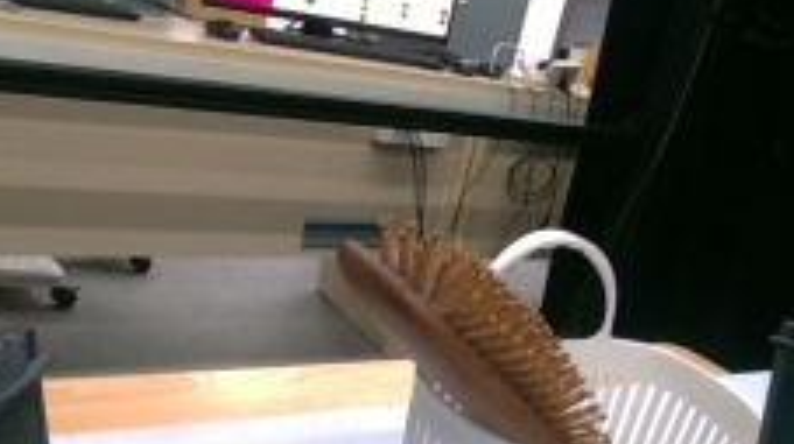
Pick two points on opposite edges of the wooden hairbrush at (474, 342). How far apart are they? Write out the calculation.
Real size ≈ 4.1 cm
Endpoints: (433, 384), (515, 302)
Size in the image = √((515 - 433)² + (384 - 302)²) = 116 px
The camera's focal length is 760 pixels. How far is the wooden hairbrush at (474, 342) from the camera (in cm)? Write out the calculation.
Distance from the camera = focal length · real size / size in the image = 760 · 4.1 / 116 = 26.9 cm
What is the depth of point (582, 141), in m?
1.400
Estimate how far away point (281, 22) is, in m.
1.741
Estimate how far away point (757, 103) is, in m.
1.428
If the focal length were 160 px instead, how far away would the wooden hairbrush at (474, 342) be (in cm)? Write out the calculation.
Distance from the camera = focal length · real size / size in the image = 160 · 4.1 / 116 = 5.7 cm
